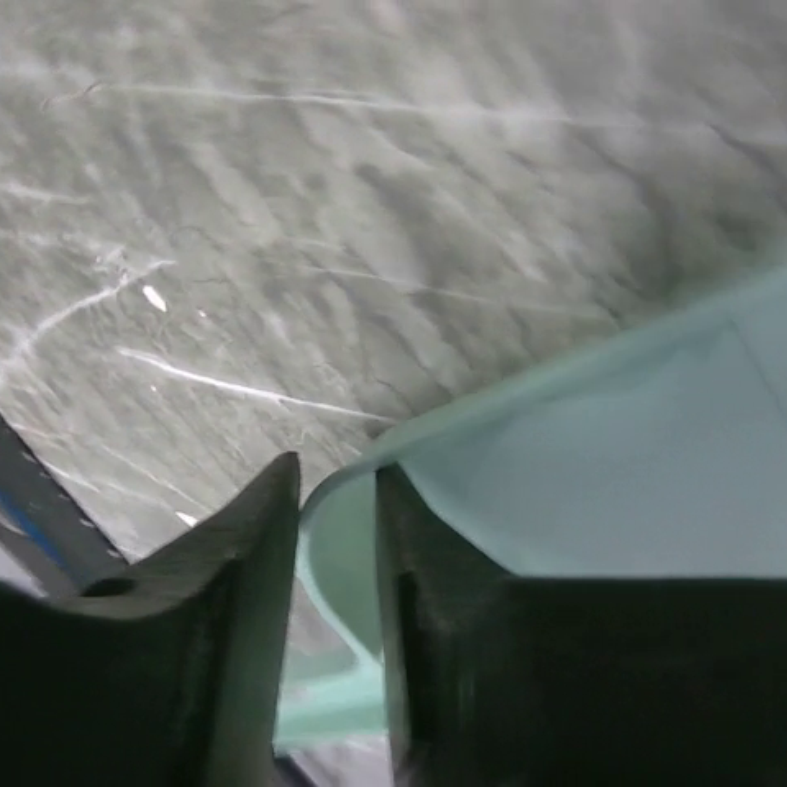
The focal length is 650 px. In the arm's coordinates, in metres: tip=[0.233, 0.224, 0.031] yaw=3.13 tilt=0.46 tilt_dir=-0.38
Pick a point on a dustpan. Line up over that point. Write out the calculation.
Dustpan: pixel (694, 446)
Going straight down, the gripper lands at: (369, 418)
Error right in the image ≈ 0.070 m
Error up in the image ≈ 0.025 m (measured in the arm's xy plane; from this camera angle, the point appears below the landing spot)
Image right, in the arm's axes = (cos(yaw), sin(yaw)) = (cos(3.13), sin(3.13)) = (-1.000, 0.012)
Image up, in the arm's axes = (-sin(yaw), cos(yaw)) = (-0.012, -1.000)
Move = error right × image right + error up × image up = 0.070 × (-1.000, 0.012) + 0.025 × (-0.012, -1.000) = (-0.070, -0.024) m
New position = tip + move = (0.233, 0.224) + (-0.070, -0.024) = (0.163, 0.200) m
Distance to move = √((-0.070)² + (-0.024)²) = 0.074 m
Lined up already (within 0.02 m)? 0.074 ≥ 0.02, so no
